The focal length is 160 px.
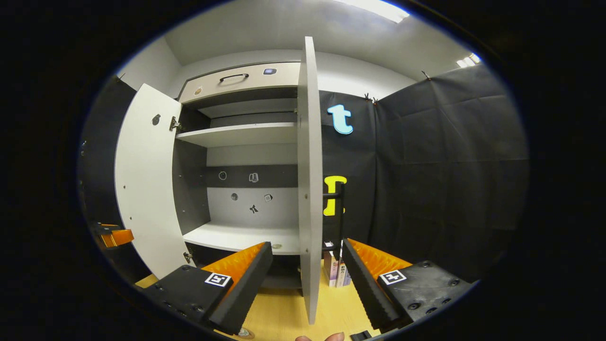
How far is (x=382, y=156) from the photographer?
3.417 ft

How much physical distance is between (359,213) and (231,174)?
0.942 metres

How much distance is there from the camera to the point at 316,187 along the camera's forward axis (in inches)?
6.81

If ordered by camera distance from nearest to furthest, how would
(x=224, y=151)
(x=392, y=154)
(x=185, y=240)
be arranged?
(x=185, y=240) < (x=224, y=151) < (x=392, y=154)

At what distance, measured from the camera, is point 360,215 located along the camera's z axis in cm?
108.6

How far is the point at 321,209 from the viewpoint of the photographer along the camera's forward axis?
174mm

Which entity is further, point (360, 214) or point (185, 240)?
point (360, 214)

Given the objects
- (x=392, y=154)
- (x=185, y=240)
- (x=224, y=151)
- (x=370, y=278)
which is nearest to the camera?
(x=370, y=278)

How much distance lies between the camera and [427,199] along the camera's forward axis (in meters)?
0.676

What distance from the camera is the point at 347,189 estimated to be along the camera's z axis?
107.0cm

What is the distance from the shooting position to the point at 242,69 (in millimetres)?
410

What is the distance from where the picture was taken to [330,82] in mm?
1140

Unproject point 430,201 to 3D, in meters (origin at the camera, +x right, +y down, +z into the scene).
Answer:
(0.746, 0.182, 0.653)

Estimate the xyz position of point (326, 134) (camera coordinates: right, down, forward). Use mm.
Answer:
(166, -324, 1057)

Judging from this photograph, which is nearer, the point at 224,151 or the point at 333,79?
the point at 224,151

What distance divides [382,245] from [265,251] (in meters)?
1.210

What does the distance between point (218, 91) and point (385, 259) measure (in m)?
0.634

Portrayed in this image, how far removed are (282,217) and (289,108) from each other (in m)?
0.600

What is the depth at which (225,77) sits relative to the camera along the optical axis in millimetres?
393

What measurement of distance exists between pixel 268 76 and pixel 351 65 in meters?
1.407

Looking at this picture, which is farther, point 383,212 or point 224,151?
point 383,212

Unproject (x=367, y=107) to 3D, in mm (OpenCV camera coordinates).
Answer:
(545, -651, 1118)

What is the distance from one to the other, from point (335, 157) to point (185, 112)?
37.76 inches
